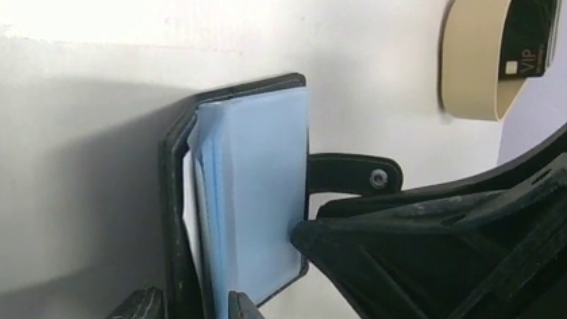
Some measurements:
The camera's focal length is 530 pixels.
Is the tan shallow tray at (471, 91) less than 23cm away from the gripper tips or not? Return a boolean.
False
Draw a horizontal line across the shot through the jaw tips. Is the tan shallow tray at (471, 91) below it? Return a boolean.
False
